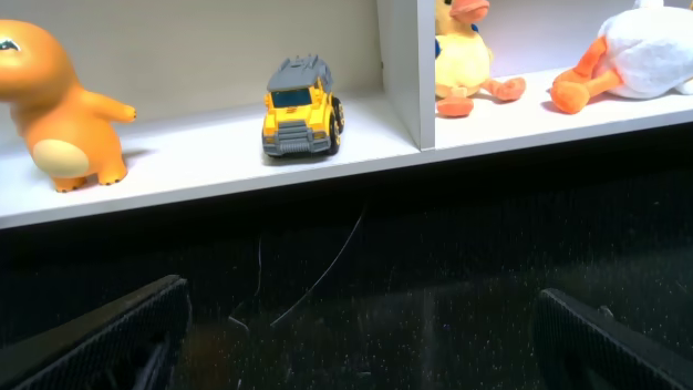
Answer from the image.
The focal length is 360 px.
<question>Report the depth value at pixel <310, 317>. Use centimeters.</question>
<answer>Pixel <310, 317> sits about 28.6 centimeters away.</answer>
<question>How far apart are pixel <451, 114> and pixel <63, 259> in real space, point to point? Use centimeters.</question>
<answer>It comes to 44.3 centimeters.</answer>
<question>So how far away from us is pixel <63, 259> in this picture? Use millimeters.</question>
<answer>I'd say 393 millimeters.</answer>
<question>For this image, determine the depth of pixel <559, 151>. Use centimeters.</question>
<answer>It's about 44.7 centimeters away.</answer>
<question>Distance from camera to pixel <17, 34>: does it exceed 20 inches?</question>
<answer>No.</answer>
